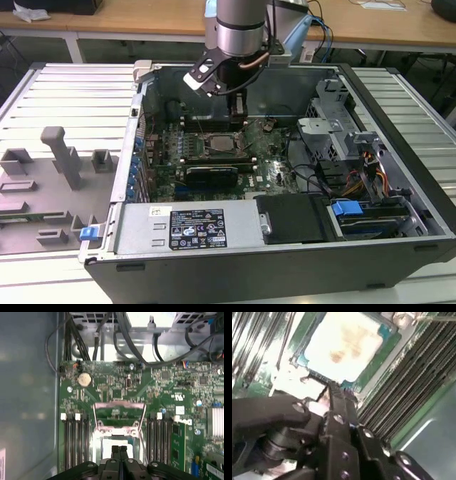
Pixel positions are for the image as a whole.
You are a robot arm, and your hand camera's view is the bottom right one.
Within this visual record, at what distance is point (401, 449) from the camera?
235 mm

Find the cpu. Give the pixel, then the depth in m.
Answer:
[344,336], 0.183 m

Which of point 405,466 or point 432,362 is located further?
point 432,362

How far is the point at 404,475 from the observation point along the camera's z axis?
0.330 feet

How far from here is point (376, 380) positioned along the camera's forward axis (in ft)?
0.679

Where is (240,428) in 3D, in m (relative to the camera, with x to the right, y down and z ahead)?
(-0.033, 0.010, 0.082)

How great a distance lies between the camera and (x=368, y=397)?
0.701 feet

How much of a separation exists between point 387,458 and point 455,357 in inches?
4.67

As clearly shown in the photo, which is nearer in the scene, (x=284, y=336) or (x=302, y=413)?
(x=302, y=413)

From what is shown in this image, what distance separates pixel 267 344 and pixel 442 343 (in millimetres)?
122

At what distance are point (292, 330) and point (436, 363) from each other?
0.346 feet

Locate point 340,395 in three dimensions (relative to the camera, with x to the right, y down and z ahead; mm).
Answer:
(-2, 0, 156)

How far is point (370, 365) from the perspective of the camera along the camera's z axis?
0.200 m

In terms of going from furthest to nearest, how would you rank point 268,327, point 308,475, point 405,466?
1. point 268,327
2. point 405,466
3. point 308,475

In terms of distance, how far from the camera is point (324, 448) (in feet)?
0.308

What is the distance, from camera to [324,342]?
18.3 cm

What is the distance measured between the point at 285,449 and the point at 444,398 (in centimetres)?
15.3

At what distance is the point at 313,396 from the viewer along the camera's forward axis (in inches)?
8.13
